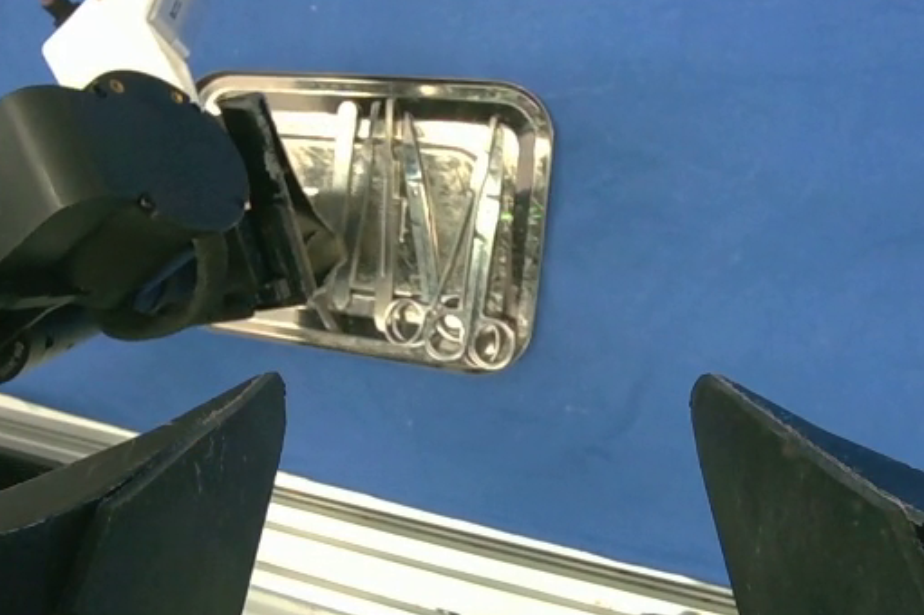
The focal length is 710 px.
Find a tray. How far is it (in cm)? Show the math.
Position in the image: (433, 145)
Endpoints: (365, 352), (377, 78)
Apparent span = √((377 - 365)² + (352 - 78)²) = 274 px
Real span ≈ 16.4 cm
Depth = focal length · real span / apparent span = 710 · 16.4 / 274 = 42.5 cm
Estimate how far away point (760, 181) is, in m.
0.362
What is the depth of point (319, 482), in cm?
45.6
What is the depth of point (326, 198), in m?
0.438
